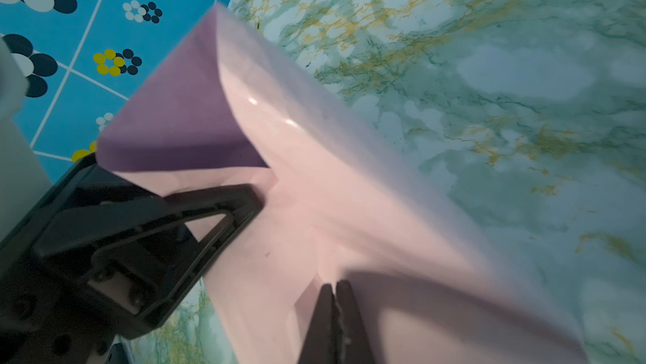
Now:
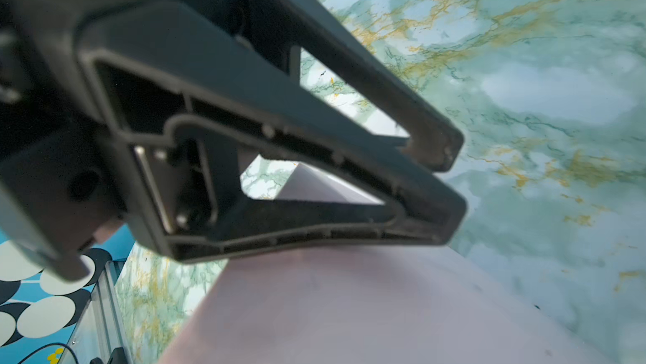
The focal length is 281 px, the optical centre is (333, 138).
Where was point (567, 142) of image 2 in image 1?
[535, 119]
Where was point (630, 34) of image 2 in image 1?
[591, 14]
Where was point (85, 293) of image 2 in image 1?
hidden
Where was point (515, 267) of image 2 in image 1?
[488, 237]
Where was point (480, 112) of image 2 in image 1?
[456, 94]
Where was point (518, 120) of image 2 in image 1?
[490, 100]
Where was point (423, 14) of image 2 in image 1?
[402, 3]
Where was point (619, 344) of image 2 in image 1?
[580, 299]
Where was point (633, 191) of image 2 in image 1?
[593, 160]
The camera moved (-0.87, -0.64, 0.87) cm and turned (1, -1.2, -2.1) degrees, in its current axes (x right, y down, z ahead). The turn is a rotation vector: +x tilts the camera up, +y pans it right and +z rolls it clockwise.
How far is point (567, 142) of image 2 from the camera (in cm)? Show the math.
Same point in image 1: (535, 119)
Lens distortion: small
With the camera's turn undone = (535, 119) rotated by (-1, 1.2, 2.1) degrees = (544, 131)
Shift in x = 544 − 567 = -23 px
Pixels from centre = 544 − 333 = 211 px
Depth = (focal length × move right − pixels from centre × move ahead) / shift = (281 × (-0.87) − 211 × 0.87) / (-23) = (-244.47 − 183.57) / (-23) = -428.04 / (-23) = 18.6 cm
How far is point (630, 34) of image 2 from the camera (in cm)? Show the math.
Same point in image 1: (591, 14)
Lens distortion: small, but non-square pixels can throw off triangulation
Depth by eye ≈ 17.5 cm
